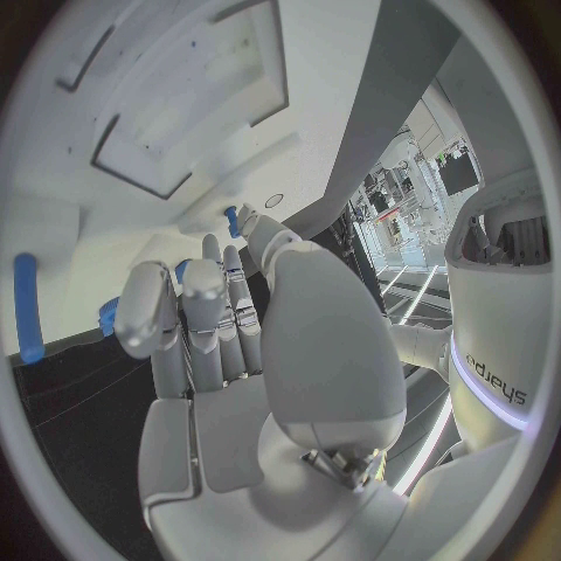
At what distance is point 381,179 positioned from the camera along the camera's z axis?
2.529 metres

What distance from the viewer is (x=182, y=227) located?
114mm

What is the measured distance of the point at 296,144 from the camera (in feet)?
0.332

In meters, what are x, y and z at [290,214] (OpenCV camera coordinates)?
(0.025, -0.082, 0.240)

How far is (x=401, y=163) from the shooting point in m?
1.563

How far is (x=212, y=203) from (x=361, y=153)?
0.641 feet

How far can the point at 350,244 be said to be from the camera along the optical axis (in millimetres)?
656

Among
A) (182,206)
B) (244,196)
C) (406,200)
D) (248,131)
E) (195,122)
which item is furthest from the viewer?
(406,200)

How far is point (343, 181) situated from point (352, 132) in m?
0.121

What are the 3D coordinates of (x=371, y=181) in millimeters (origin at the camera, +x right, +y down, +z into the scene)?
(1891, -1531, 2526)

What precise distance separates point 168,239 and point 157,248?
0.043 feet

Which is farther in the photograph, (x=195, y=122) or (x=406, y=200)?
(x=406, y=200)

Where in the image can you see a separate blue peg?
[27,306]

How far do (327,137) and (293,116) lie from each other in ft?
0.165

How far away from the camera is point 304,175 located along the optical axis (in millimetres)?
153

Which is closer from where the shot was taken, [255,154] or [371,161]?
[255,154]

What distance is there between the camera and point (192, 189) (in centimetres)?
8.6

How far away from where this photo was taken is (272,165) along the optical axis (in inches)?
4.35
